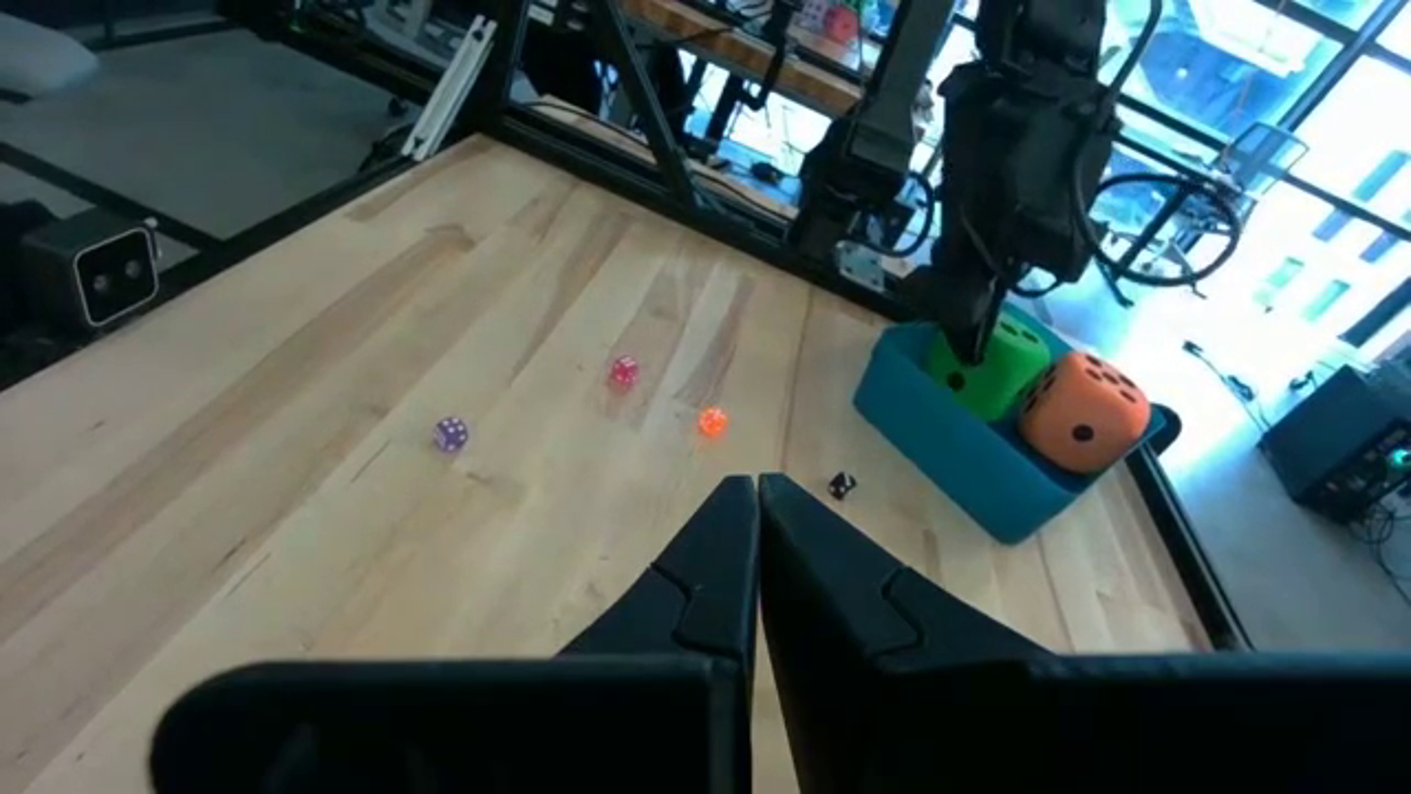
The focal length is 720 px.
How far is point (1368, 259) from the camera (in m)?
3.848
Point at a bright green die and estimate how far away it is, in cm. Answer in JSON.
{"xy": [986, 384], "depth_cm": 62.5}
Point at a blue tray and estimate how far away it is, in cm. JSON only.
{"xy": [1006, 486], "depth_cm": 50.2}
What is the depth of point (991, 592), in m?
0.479
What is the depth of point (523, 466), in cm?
40.8
